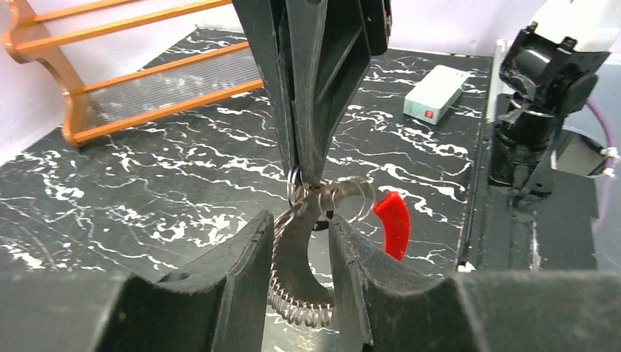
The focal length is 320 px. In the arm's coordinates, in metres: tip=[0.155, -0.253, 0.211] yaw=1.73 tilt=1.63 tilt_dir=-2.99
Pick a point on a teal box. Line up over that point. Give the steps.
Teal box: at (434, 94)
Going straight down, the gripper lands at: (299, 216)
Error right in the image ~ 0.187 m
Error up in the image ~ 0.335 m
Image right, in the arm's axes = (cos(yaw), sin(yaw)) = (cos(1.73), sin(1.73)) = (-0.159, 0.987)
Image up, in the arm's axes = (-sin(yaw), cos(yaw)) = (-0.987, -0.159)
Move = error right * image right + error up * image up = 0.187 * (-0.159, 0.987) + 0.335 * (-0.987, -0.159) = (-0.360, 0.131) m
New position = tip + move = (0.155, -0.253) + (-0.360, 0.131) = (-0.205, -0.122) m
Length of the move = sqrt((-0.360)**2 + 0.131**2) = 0.383 m
Lined up before the move (within 0.02 m)? 0.383 >= 0.02, so no
